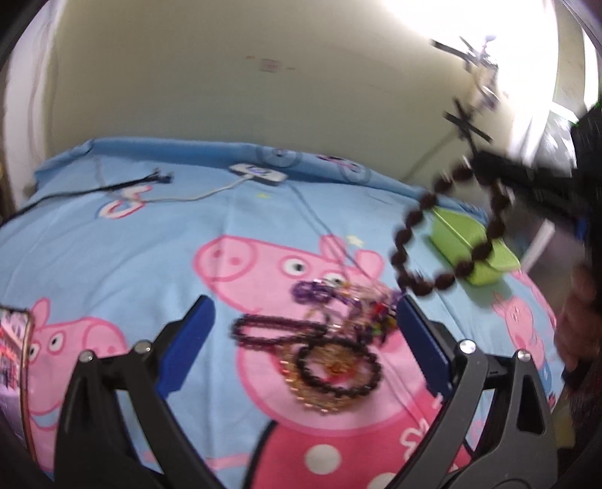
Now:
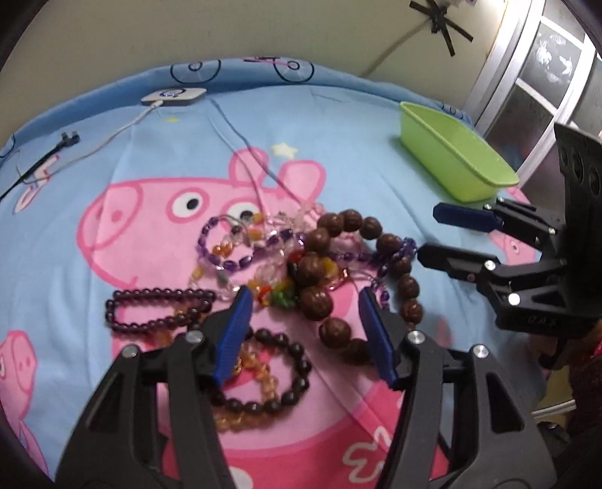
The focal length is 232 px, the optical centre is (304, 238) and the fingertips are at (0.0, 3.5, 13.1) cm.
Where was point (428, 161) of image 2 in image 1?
[450, 255]
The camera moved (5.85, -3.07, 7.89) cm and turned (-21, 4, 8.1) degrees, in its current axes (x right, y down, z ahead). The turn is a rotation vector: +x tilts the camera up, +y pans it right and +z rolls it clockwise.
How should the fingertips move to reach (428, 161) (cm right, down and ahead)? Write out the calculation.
Same point in image 1: (450, 255)
Lens distortion: too large to triangulate
Depth by eye: about 24.6 cm
Right of the camera: about 15.3 cm
Down from the camera: about -9.4 cm
From the fingertips = (right, down, depth) - fingertips = (15.3, -9.4, 24.6) - (0.0, 3.5, 13.1) = (15.3, -12.9, 11.5) cm
Between the fingers? no
